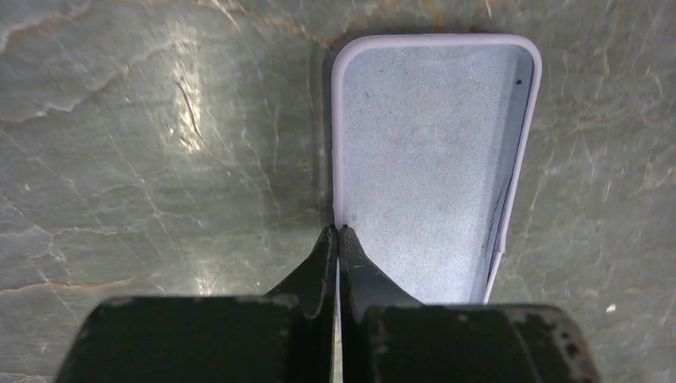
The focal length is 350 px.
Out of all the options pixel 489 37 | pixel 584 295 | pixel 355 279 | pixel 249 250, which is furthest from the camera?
pixel 584 295

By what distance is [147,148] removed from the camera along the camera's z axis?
0.410 feet

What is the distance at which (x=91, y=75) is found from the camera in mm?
111

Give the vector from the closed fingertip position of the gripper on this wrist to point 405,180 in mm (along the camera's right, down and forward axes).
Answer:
(29, -24, 0)

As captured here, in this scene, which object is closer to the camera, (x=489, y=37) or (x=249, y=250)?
(x=489, y=37)

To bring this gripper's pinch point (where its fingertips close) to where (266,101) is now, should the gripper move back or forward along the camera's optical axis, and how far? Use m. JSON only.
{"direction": "back", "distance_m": 0.024}

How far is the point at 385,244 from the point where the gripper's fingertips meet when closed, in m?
0.027

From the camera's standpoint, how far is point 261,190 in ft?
0.463

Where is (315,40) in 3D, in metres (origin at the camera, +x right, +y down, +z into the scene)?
(-0.010, -0.052, 0.118)

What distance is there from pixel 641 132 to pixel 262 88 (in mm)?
175

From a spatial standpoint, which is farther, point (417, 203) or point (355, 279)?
point (417, 203)

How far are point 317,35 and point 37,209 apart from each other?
12.3 centimetres

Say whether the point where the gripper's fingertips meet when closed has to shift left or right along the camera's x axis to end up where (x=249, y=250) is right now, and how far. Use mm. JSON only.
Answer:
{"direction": "left", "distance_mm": 40}

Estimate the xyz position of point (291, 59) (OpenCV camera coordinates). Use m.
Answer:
(-0.018, -0.046, 0.120)

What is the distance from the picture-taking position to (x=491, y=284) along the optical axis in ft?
0.620

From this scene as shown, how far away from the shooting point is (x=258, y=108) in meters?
0.125

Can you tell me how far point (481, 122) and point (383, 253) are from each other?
0.074 m

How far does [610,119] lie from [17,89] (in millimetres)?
231

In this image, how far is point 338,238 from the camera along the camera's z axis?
0.128 meters

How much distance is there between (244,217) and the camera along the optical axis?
0.478 ft

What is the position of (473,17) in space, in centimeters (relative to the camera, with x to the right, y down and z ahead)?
(4.7, -6.4, 12.4)

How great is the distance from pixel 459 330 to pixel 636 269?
0.252 metres

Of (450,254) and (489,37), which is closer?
(489,37)

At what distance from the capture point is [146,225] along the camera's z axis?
0.139 m

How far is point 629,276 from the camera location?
214mm

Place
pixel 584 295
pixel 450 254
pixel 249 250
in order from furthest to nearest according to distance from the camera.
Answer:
pixel 584 295
pixel 450 254
pixel 249 250
